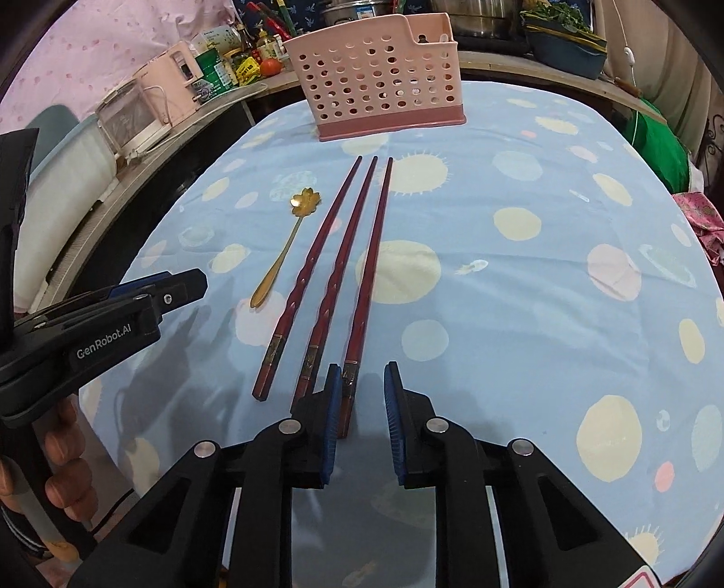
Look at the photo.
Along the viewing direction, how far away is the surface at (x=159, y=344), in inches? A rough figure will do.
It's roughly 7 inches from the lens.
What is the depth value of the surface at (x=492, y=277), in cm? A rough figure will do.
The camera is 15 centimeters from the surface at (x=492, y=277).
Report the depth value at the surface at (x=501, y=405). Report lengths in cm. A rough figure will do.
12 centimeters or so.
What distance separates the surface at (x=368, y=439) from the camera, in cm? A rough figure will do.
It's 12 centimeters away.
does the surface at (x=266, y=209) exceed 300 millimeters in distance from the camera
No
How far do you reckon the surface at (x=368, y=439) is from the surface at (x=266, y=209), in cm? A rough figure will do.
My estimate is 22 centimeters.
